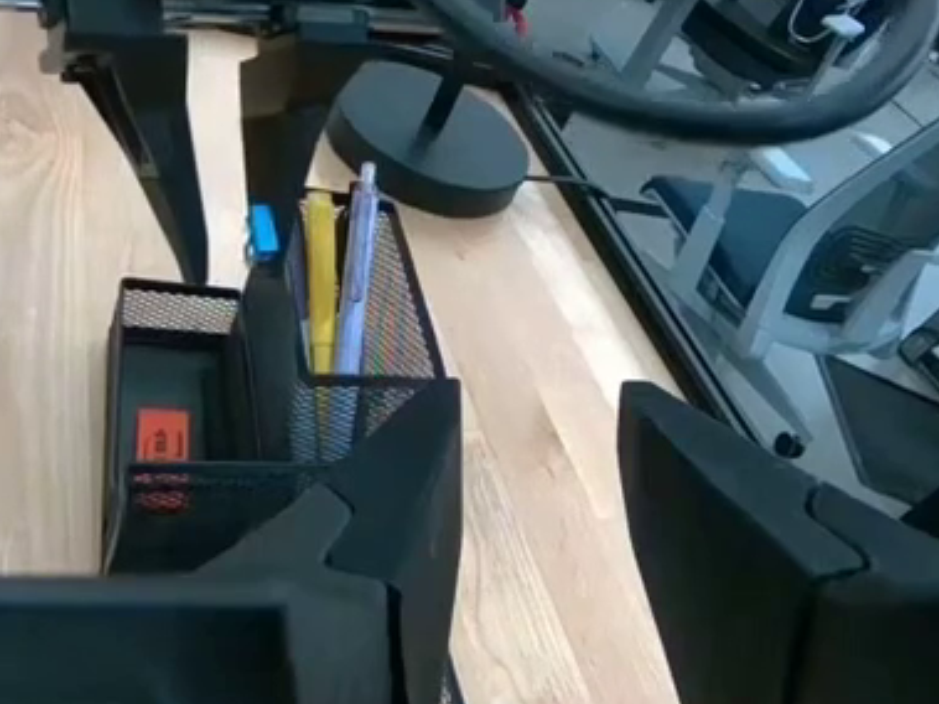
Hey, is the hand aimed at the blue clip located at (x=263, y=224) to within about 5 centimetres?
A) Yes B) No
B
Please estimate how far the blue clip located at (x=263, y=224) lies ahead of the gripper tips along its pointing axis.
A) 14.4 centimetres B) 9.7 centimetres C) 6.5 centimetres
A
